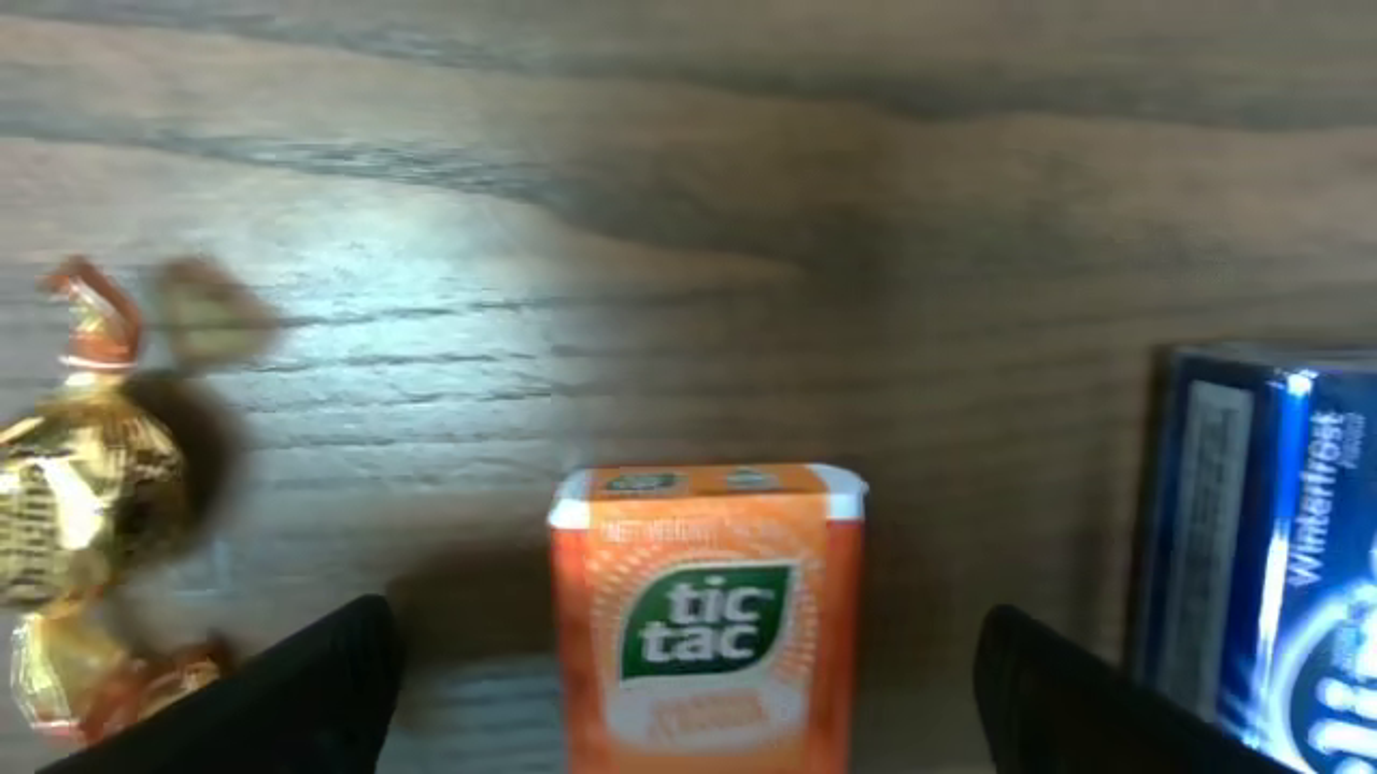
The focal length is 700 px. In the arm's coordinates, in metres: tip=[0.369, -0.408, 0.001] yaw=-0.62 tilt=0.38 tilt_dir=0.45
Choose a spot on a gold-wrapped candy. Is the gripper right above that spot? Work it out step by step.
Gold-wrapped candy: at (80, 536)
Where the gripper would land: (676, 647)
Error right in the picture: about -0.072 m
Error up in the picture: about 0.020 m
Picture right, in the arm's axes = (cos(yaw), sin(yaw)) = (cos(-0.62), sin(-0.62)) = (0.814, -0.581)
Picture up, in the arm's axes = (-sin(yaw), cos(yaw)) = (0.581, 0.814)
Move = error right * picture right + error up * picture up = -0.072 * (0.814, -0.581) + 0.020 * (0.581, 0.814) = (-0.047, 0.058) m
Target = tip + move = (0.369, -0.408) + (-0.047, 0.058) = (0.322, -0.350) m
Length of the move = sqrt((-0.047)^2 + 0.058^2) = 0.075 m
Lined up (within 0.02 m)? 0.075 >= 0.02, so no
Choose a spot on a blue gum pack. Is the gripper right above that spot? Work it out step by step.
Blue gum pack: at (1270, 570)
Where the gripper would land: (676, 647)
Error right in the picture: about 0.069 m
Error up in the picture: about 0.016 m
Picture right, in the arm's axes = (cos(yaw), sin(yaw)) = (cos(-0.62), sin(-0.62)) = (0.814, -0.581)
Picture up, in the arm's axes = (-sin(yaw), cos(yaw)) = (0.581, 0.814)
Move = error right * picture right + error up * picture up = 0.069 * (0.814, -0.581) + 0.016 * (0.581, 0.814) = (0.065, -0.027) m
Target = tip + move = (0.369, -0.408) + (0.065, -0.027) = (0.434, -0.435) m
Length of the move = sqrt(0.065^2 + (-0.027)^2) = 0.070 m
Lined up (within 0.02 m)? 0.070 >= 0.02, so no
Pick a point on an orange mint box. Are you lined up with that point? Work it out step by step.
Orange mint box: at (711, 613)
Where the gripper would land: (676, 647)
Error right in the picture: about 0.002 m
Error up in the picture: about 0.010 m
Picture right, in the arm's axes = (cos(yaw), sin(yaw)) = (cos(-0.62), sin(-0.62)) = (0.814, -0.581)
Picture up, in the arm's axes = (-sin(yaw), cos(yaw)) = (0.581, 0.814)
Move = error right * picture right + error up * picture up = 0.002 * (0.814, -0.581) + 0.010 * (0.581, 0.814) = (0.007, 0.007) m
Target = tip + move = (0.369, -0.408) + (0.007, 0.007) = (0.376, -0.401) m
Length of the move = sqrt(0.007^2 + 0.007^2) = 0.010 m
Lined up (within 0.02 m)? 0.010 < 0.02, so yes
